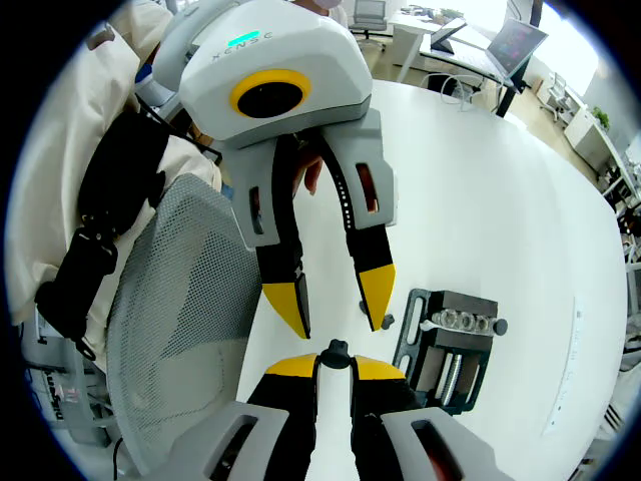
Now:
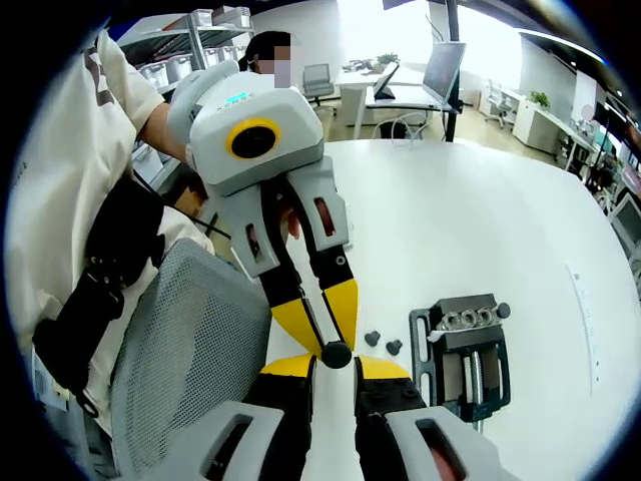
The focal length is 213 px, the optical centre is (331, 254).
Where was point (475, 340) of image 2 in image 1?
[464, 344]
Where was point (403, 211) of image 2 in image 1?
[434, 176]
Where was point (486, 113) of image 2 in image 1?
[542, 101]
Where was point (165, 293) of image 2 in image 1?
[162, 233]
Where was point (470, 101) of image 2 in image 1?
[530, 83]
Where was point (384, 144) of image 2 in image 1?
[430, 97]
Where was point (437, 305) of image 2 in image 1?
[440, 292]
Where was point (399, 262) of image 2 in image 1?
[415, 231]
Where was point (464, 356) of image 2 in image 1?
[448, 352]
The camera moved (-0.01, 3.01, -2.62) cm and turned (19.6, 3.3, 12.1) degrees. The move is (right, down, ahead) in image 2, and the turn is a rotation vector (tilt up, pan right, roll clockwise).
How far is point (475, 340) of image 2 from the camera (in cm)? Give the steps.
Same point in image 1: (464, 344)
Lens distortion: too large to triangulate
Depth ≈ 18.0 cm
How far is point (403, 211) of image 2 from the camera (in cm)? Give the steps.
Same point in image 1: (434, 176)
Lens distortion: too large to triangulate
Depth ≈ 36.2 cm
